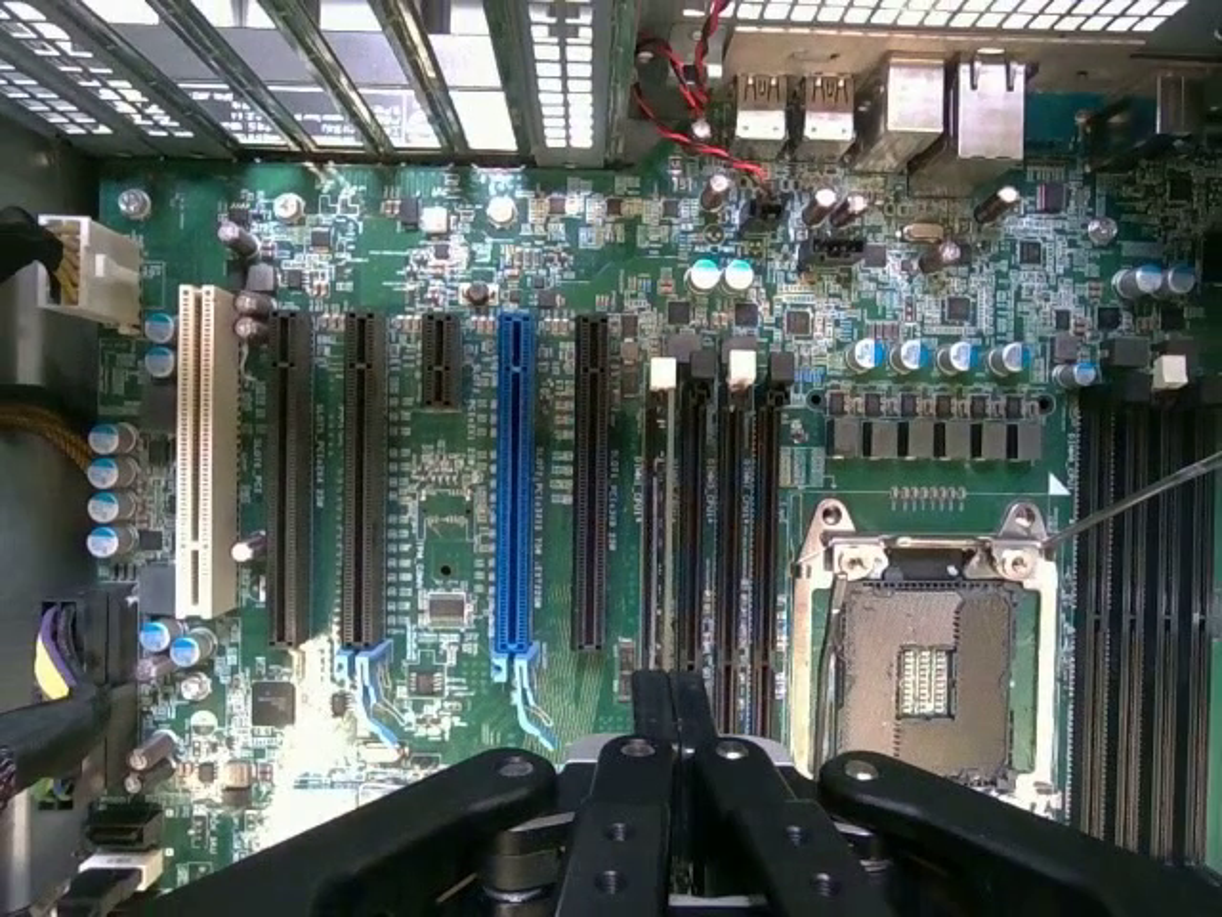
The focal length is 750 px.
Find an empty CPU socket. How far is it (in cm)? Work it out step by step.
Position in the image: (930, 652)
Edges: (814, 642), (1047, 648)
Span in the image = sqrt((1047 - 814)^2 + (648 - 642)^2) = 233 px
Actual span ≈ 6.8 cm
Depth = focal length * actual span / span in the image = 750 * 6.8 / 233 = 21.9 cm
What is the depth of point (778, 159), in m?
0.207
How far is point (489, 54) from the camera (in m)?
0.152
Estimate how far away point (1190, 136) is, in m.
0.192
